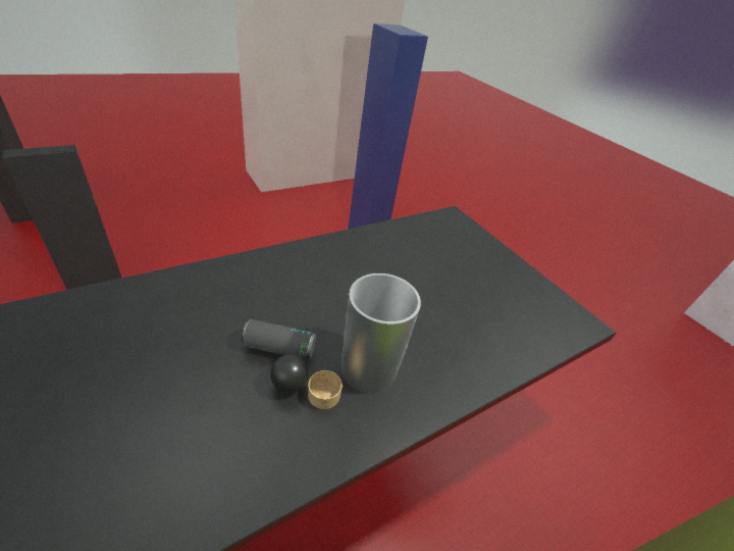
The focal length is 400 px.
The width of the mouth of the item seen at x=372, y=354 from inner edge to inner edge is 0.109 m.
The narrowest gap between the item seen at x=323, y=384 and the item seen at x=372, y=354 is 0.019 m.
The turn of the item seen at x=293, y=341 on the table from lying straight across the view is 9°.
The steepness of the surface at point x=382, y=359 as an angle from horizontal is 89°.
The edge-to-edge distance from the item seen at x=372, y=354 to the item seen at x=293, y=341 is 0.058 m.
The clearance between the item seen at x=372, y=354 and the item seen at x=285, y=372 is 0.066 m.
